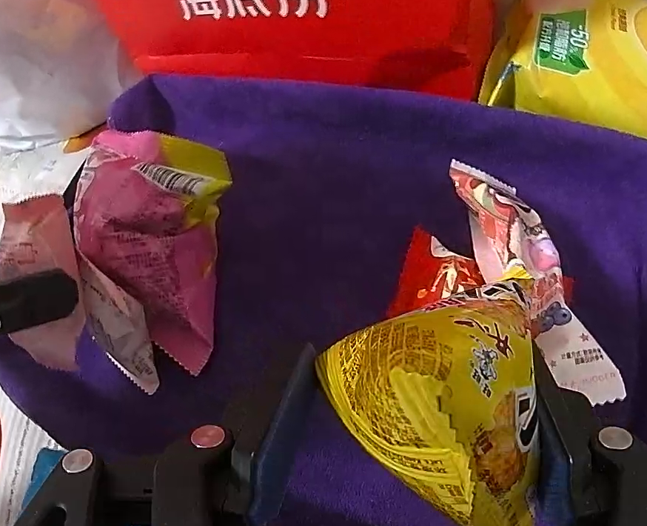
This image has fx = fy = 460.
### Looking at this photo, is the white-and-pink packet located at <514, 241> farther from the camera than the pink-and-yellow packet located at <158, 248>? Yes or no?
no

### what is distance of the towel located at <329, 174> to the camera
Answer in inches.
That's 9.2 inches.

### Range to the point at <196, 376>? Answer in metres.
Roughly 0.201 metres from the viewpoint.

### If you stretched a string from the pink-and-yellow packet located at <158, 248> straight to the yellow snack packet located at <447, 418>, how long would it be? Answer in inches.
Roughly 5.7 inches in a straight line.

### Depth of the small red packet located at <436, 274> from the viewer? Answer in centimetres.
Somewhere near 17.2 centimetres.

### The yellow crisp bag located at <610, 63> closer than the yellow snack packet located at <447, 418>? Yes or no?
no

